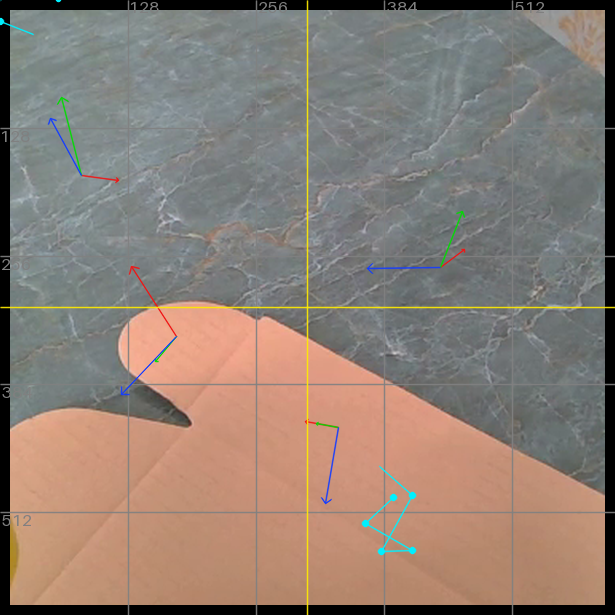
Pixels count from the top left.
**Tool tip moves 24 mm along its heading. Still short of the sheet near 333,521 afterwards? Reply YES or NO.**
YES

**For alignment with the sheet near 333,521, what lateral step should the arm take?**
Right: 2 mm

